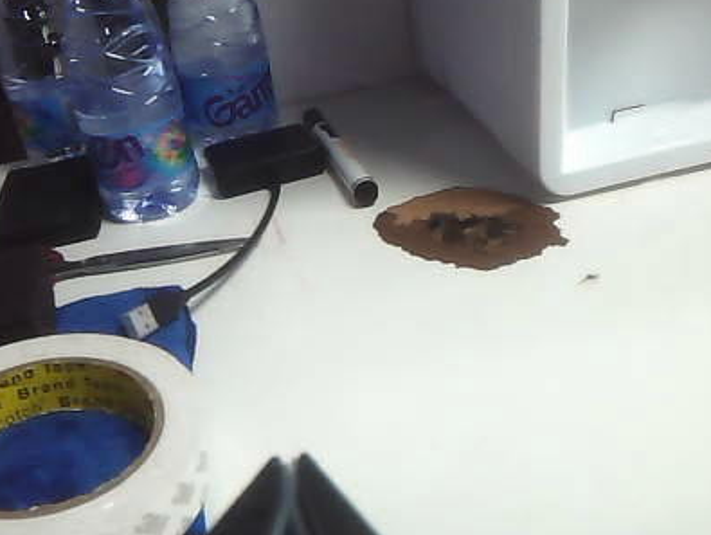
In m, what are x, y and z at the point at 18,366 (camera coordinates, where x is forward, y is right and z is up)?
(0.316, -0.135, -0.040)

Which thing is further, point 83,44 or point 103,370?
point 83,44

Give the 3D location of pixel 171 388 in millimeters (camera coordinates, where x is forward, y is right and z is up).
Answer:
(309, -71, -47)

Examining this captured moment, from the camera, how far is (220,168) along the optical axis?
532mm

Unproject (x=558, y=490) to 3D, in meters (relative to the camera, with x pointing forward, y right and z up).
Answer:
(0.295, 0.072, -0.079)

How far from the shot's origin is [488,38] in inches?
19.59

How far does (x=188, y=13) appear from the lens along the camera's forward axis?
21.26 inches

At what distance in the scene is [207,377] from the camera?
374 millimetres

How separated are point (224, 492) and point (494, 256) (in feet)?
0.630

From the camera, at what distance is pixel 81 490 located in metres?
0.274

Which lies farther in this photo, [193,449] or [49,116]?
[49,116]

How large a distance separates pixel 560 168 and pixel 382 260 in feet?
0.356

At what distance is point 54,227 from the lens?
1.652 feet

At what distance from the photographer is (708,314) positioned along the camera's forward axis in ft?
1.202

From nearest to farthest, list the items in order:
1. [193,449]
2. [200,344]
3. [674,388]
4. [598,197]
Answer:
[193,449]
[674,388]
[200,344]
[598,197]

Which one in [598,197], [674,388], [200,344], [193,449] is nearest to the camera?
[193,449]

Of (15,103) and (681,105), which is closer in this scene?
(681,105)

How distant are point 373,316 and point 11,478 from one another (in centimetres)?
18.2

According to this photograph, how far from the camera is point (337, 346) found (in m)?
0.381

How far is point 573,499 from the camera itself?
0.956 feet

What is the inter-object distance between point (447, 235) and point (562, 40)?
11.4 centimetres

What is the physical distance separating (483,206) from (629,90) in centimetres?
10.7

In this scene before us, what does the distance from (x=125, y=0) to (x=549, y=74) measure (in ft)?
0.799
